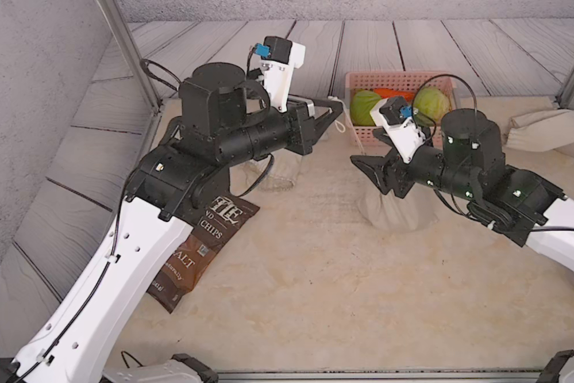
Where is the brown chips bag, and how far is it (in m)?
(226, 218), 0.955 m
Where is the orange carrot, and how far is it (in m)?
(384, 92), 1.232 m
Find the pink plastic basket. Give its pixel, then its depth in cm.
(431, 94), 113.6 cm
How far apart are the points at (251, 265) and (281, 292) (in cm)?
8.8
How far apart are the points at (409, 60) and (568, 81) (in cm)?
45.4
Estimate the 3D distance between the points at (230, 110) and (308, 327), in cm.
55.1
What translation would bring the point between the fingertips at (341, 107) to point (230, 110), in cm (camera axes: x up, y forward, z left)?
-1.1, -15.1, 12.1
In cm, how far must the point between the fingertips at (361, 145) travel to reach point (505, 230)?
26.4
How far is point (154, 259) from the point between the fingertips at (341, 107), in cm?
31.1
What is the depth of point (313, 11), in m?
1.065
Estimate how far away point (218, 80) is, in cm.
46.0
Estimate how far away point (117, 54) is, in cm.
110.6
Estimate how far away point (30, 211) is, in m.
0.767
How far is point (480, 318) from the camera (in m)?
0.850
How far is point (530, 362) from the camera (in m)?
0.796
